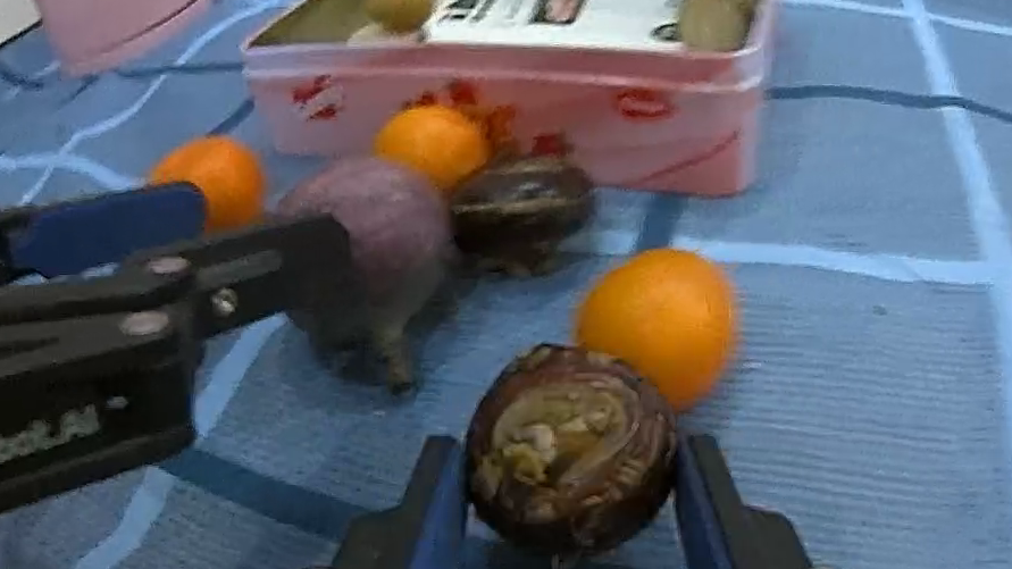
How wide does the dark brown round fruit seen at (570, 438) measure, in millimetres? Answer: 34
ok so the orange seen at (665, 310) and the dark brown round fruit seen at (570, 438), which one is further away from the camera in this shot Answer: orange
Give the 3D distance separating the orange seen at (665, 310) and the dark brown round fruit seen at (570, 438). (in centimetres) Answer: 4.6
